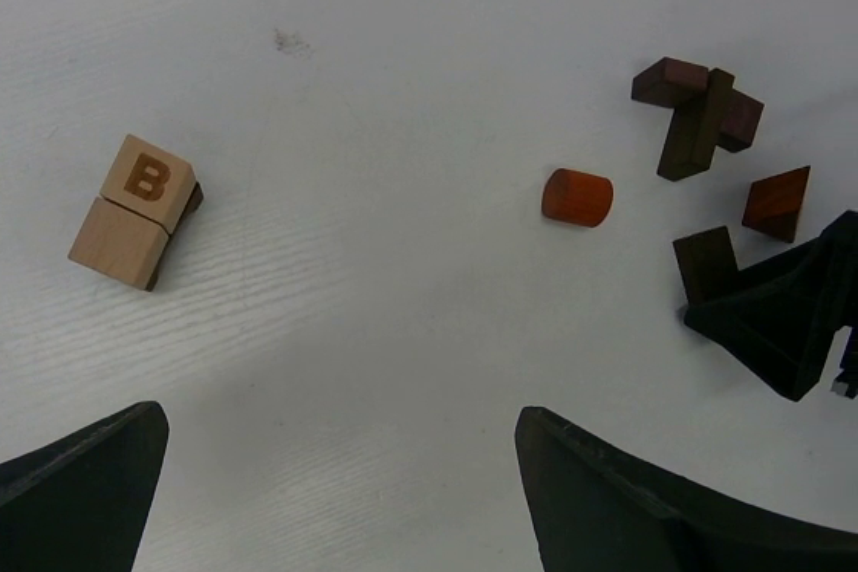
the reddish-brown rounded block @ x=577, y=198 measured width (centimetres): 3.7
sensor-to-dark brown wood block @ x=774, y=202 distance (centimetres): 36.1
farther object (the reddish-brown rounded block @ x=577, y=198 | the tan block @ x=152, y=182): reddish-brown rounded block
